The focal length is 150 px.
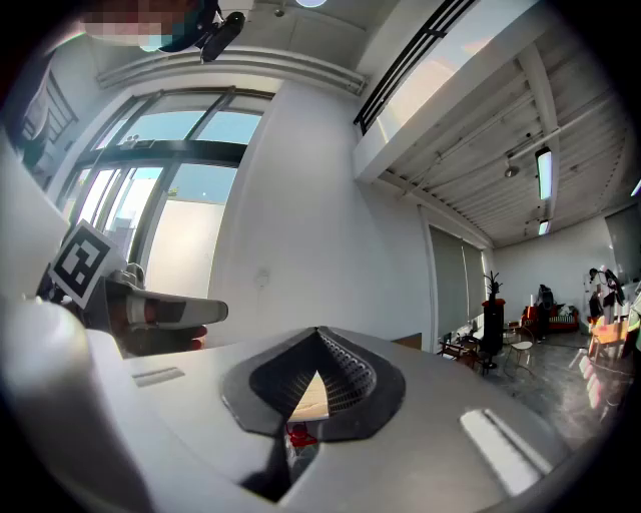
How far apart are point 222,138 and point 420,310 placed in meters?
3.230

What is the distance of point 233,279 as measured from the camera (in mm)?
974

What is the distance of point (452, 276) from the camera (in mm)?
2240

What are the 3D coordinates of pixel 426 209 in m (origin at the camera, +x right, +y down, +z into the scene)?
(1.627, -0.668, 1.989)

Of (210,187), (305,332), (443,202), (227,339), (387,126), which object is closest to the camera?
(305,332)

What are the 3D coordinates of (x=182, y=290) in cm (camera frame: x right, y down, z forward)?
(-120.6, 32.2, 104.5)

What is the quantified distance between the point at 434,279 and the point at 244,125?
10.917 feet

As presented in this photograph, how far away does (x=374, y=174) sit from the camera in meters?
1.446

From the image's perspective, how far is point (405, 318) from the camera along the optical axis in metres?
1.403

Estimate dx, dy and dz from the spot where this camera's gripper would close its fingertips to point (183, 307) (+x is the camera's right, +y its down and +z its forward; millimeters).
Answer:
(-130, 1, 11)

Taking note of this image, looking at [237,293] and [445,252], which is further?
[445,252]

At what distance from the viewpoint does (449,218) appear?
2.199 metres

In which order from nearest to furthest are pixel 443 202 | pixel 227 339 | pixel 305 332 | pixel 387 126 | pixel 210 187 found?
1. pixel 305 332
2. pixel 227 339
3. pixel 387 126
4. pixel 210 187
5. pixel 443 202

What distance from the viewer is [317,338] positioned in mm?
102

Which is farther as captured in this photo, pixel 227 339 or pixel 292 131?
pixel 292 131

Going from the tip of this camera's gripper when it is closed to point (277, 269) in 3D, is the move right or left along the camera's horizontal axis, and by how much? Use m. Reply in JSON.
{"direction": "left", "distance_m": 0.303}

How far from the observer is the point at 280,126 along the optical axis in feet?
4.638

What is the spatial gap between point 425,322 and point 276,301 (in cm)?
171.2

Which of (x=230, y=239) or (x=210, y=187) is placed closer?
(x=230, y=239)

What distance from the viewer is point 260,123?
1.334 metres

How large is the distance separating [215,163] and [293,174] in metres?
0.992

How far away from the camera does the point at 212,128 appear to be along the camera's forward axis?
1.462 metres

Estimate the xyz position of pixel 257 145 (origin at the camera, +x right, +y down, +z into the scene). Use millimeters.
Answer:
(-613, -1072, 1257)

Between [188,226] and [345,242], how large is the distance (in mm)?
1507

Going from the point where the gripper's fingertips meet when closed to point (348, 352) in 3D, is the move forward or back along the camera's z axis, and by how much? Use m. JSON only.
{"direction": "back", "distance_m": 0.028}

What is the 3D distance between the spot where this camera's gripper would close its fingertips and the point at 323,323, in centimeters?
111.9

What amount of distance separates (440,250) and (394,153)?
198.3cm
